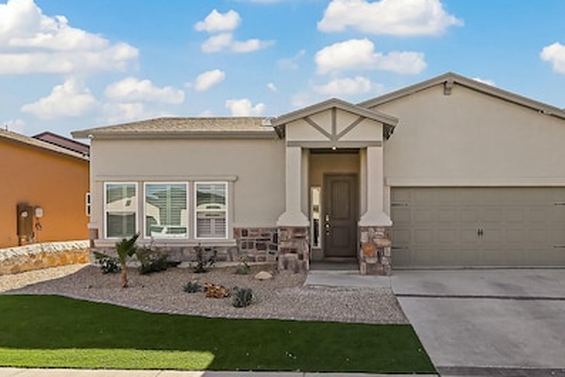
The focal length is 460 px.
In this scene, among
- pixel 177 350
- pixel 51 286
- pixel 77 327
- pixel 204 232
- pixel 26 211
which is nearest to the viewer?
pixel 177 350

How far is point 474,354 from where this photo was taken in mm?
5612

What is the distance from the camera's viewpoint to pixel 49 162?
17.0 m

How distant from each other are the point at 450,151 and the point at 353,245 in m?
4.04

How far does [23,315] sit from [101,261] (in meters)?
3.93

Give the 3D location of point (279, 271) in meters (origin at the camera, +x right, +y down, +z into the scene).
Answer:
(-0.04, 2.11, 11.62)

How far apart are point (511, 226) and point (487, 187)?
4.25ft

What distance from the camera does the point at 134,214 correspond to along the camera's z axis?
13.5 metres

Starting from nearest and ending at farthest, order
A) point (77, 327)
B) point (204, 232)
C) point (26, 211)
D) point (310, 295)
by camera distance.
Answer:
point (77, 327) → point (310, 295) → point (204, 232) → point (26, 211)

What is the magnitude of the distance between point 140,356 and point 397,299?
484 centimetres

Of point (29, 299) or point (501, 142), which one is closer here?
point (29, 299)

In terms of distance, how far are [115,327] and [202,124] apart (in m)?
8.46

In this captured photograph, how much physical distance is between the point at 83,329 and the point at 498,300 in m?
7.34

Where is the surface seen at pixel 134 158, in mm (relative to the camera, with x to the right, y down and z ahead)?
(-4050, -787, 13519)

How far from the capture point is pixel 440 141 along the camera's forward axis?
40.9 ft

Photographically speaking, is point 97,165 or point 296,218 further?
point 97,165

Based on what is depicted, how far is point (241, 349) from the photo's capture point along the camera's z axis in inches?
238

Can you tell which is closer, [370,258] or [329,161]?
[370,258]

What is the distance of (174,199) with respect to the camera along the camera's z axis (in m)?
13.3

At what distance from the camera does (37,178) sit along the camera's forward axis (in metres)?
16.3

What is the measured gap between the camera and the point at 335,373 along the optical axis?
5.09 metres

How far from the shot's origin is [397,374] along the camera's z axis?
16.4 feet

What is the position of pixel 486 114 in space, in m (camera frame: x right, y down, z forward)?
(5.69, -2.07, 12.45)
